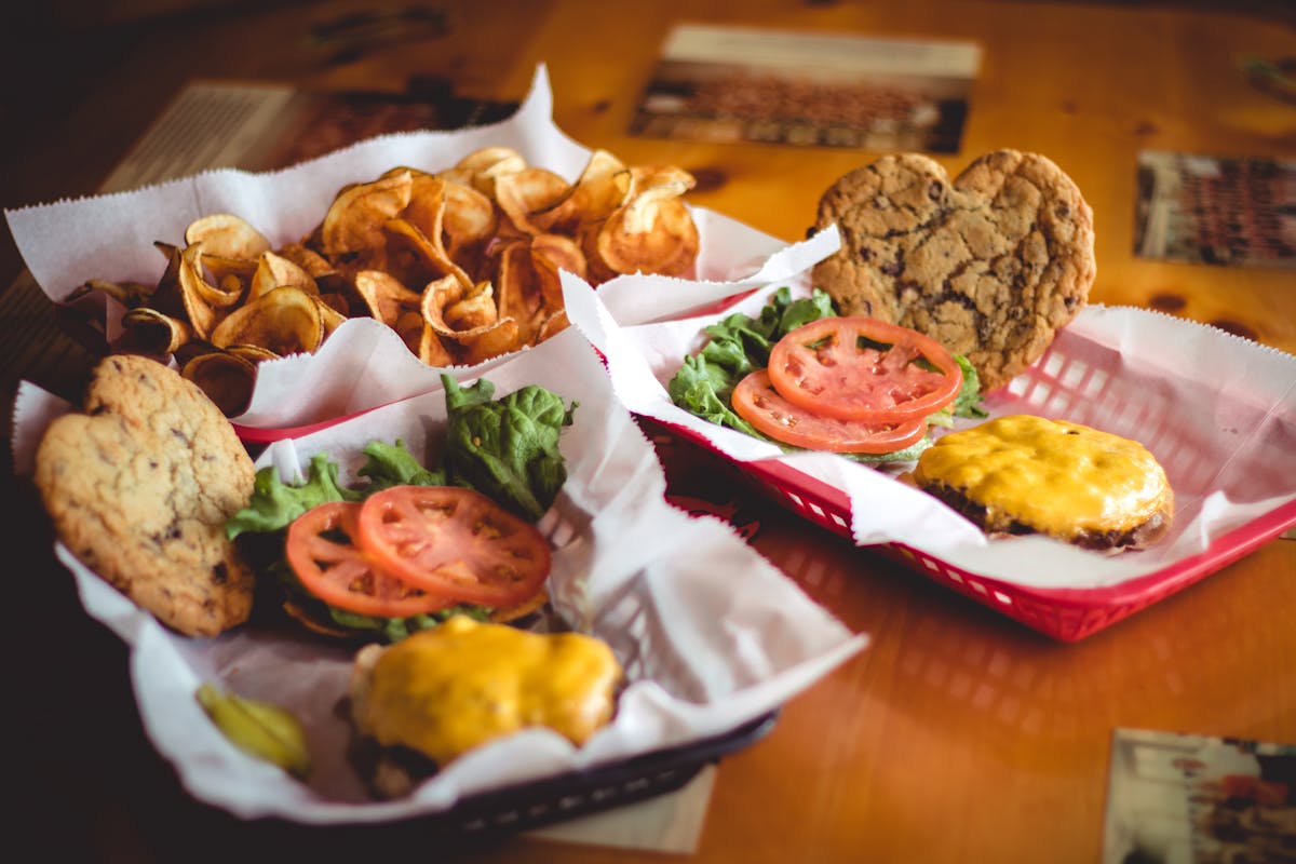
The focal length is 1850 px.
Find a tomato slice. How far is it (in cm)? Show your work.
Pixel: (864, 370)
Opposite edges: (771, 361), (960, 381)
Span in pixels = sqrt((960 - 771)**2 + (381 - 361)**2) = 190 px
Physical span ~ 7.6 cm
Depth = focal length * physical span / span in pixels = 1850 * 7.6 / 190 = 74.0 cm
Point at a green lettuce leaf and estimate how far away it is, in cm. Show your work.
Pixel: (752, 352)
Opposite edges: (685, 358), (980, 404)
Span in pixels = sqrt((980 - 685)**2 + (404 - 358)**2) = 299 px
Physical span ~ 12.1 cm
Depth = focal length * physical span / span in pixels = 1850 * 12.1 / 299 = 74.9 cm
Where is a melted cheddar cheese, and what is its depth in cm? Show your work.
Pixel: (486, 688)
Opposite edges: (354, 706), (618, 675)
Span in pixels = sqrt((618 - 354)**2 + (706 - 675)**2) = 266 px
Physical span ~ 8.4 cm
Depth = focal length * physical span / span in pixels = 1850 * 8.4 / 266 = 58.4 cm
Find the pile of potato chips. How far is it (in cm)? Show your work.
Pixel: (409, 266)
Opposite edges: (72, 297), (685, 208)
Span in pixels = sqrt((685 - 72)**2 + (297 - 208)**2) = 619 px
Physical span ~ 25.7 cm
Depth = focal length * physical span / span in pixels = 1850 * 25.7 / 619 = 76.8 cm
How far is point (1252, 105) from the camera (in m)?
0.999
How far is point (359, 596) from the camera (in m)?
0.635
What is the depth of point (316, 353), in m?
0.701
